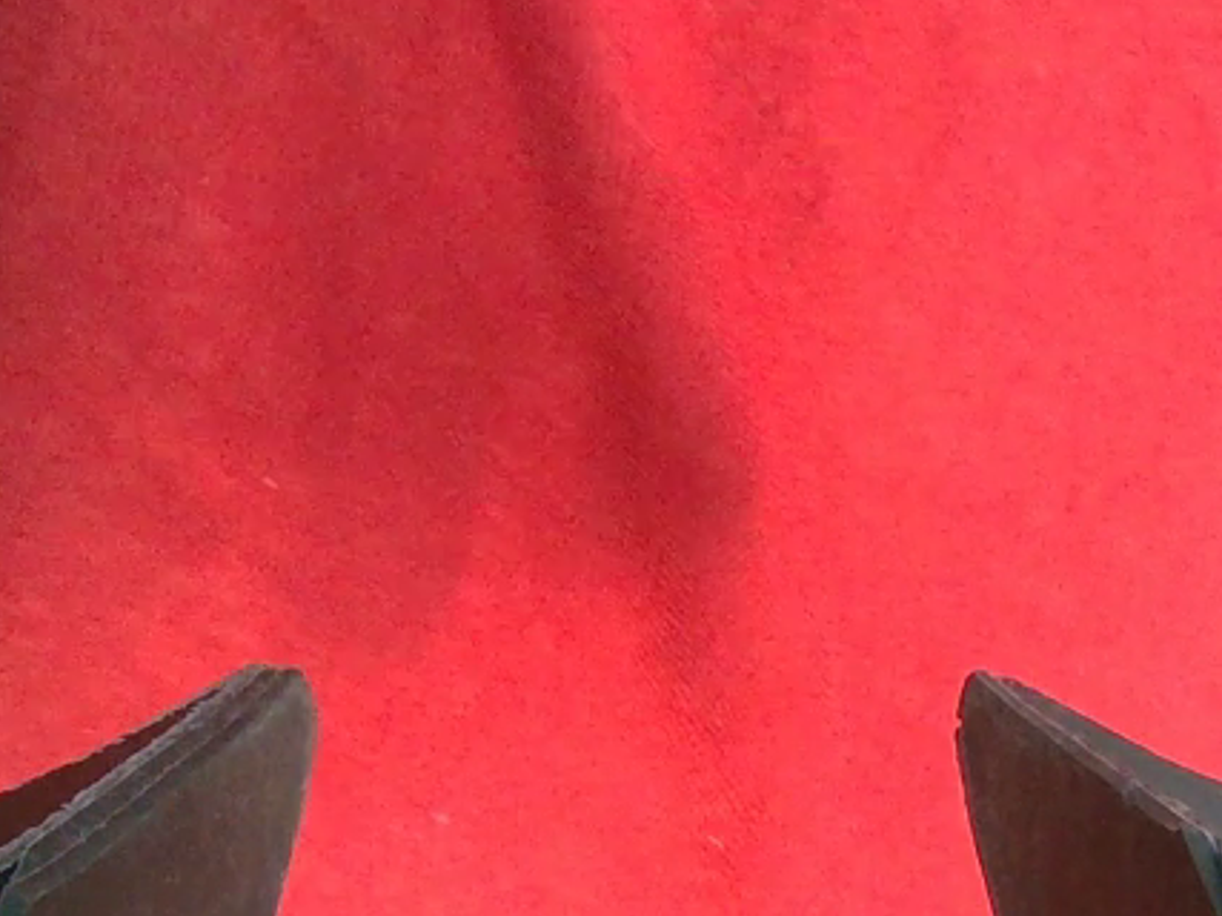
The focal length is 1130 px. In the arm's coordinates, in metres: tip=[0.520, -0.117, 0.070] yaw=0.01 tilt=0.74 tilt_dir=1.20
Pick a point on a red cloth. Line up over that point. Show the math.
Red cloth: pixel (633, 319)
Going straight down, the gripper lands at: (544, 608)
Offset right in the image ≈ 0.015 m
Offset up in the image ≈ 0.049 m
Image right, in the arm's axes = (cos(yaw), sin(yaw)) = (cos(0.01), sin(0.01)) = (1.000, 0.010)
Image up, in the arm's axes = (-sin(yaw), cos(yaw)) = (-0.010, 1.000)
Move = offset right × image right + offset up × image up = 0.015 × (1.000, 0.010) + 0.049 × (-0.010, 1.000) = (0.015, 0.049) m
New position = tip + move = (0.520, -0.117) + (0.015, 0.049) = (0.535, -0.068) m
Distance to move = √(0.015² + 0.049²) = 0.051 m
Lined up to begin with (within 0.02 m)? 0.051 ≥ 0.02, so no
